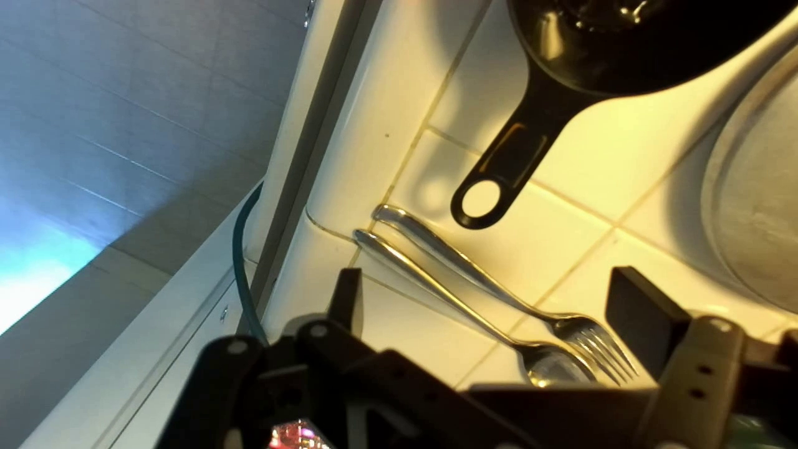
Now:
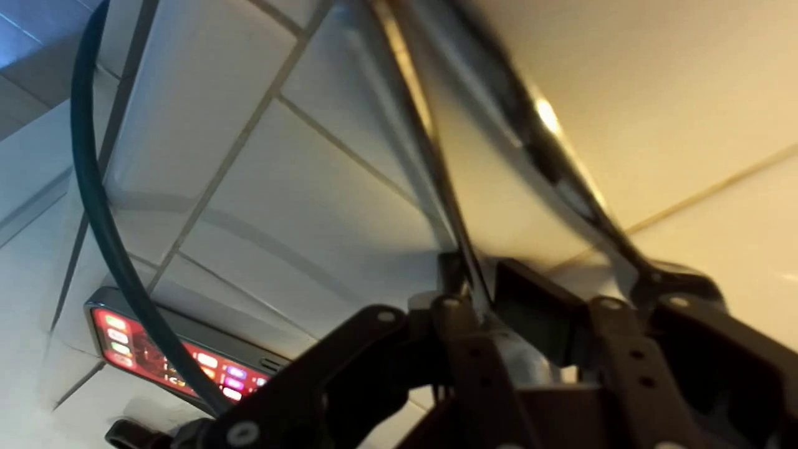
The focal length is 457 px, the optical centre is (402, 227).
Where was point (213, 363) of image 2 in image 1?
hidden
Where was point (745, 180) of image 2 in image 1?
[576, 269]
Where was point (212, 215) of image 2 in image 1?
hidden
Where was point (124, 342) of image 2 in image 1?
hidden
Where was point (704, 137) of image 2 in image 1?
[547, 255]
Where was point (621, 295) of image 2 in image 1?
[552, 337]
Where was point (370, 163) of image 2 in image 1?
[401, 291]
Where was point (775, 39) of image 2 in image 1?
[551, 217]
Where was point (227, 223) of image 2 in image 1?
hidden
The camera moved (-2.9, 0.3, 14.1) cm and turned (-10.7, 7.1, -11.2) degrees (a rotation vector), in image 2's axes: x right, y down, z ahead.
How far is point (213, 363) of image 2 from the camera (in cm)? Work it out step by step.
Same point in image 1: hidden, so can't triangulate
Estimated depth ≈ 25.3 cm
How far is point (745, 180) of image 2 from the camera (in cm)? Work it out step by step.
Same point in image 1: (576, 269)
Lens distortion: small
With the camera's turn undone = (576, 269) rotated by (10.7, -7.1, 11.2) degrees = (510, 210)
Shift in x = 510 − 745 = -235 px
Pixels from centre = 510 − 402 = 108 px
Depth = (focal length × move right − pixels from centre × move ahead) ÷ shift = (457 × (-2.9) − 108 × 14.1) ÷ (-235) = (-1325.3 − 1522.8) ÷ (-235) = -2848.1 ÷ (-235) = 12.1 cm
